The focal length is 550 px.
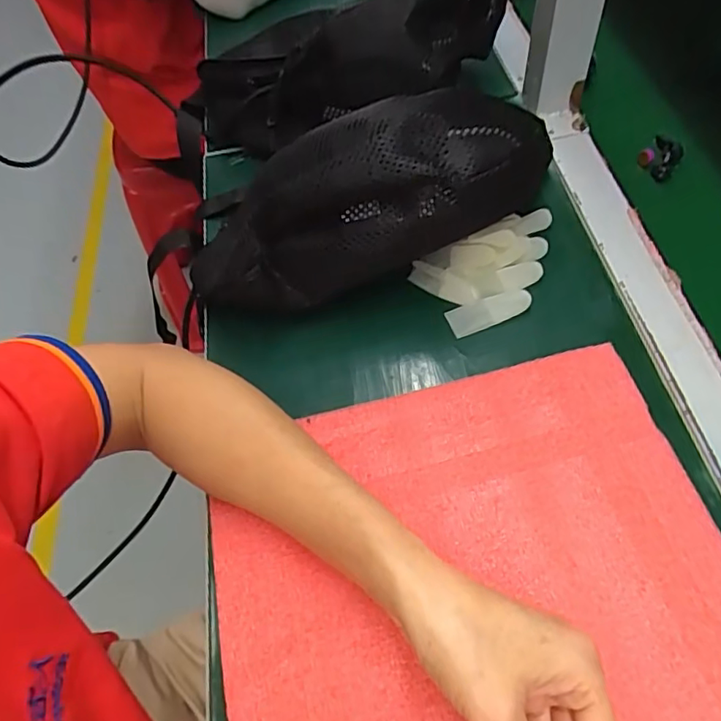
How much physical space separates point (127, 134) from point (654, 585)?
1057 mm

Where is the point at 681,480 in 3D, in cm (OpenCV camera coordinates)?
(18.0, 6.7, 29.6)

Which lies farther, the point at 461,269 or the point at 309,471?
the point at 461,269

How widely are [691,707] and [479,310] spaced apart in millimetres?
254

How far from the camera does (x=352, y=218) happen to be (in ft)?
1.187

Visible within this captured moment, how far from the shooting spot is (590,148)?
0.468 meters

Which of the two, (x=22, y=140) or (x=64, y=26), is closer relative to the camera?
(x=22, y=140)

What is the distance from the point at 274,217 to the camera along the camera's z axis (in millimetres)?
363

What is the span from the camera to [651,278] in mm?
382

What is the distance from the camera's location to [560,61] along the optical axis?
0.458m

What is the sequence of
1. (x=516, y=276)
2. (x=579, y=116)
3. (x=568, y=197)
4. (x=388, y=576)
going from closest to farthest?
1. (x=388, y=576)
2. (x=516, y=276)
3. (x=568, y=197)
4. (x=579, y=116)

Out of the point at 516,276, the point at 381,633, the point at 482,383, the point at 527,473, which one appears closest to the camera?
the point at 381,633

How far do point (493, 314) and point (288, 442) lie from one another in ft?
0.585

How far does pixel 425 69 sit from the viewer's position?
44.2 centimetres

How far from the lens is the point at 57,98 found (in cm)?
56.8

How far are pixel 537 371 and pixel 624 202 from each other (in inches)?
7.04

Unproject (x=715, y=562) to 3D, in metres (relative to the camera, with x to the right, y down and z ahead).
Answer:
(0.184, 0.105, 0.271)

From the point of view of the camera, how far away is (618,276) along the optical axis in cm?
39.0

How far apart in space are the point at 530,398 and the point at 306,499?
155 mm

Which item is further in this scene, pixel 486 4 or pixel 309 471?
pixel 486 4

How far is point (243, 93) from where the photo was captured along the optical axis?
0.522m

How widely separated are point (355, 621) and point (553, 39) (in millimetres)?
447

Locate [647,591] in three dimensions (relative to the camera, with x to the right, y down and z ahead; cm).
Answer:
(14.6, 11.8, 26.7)
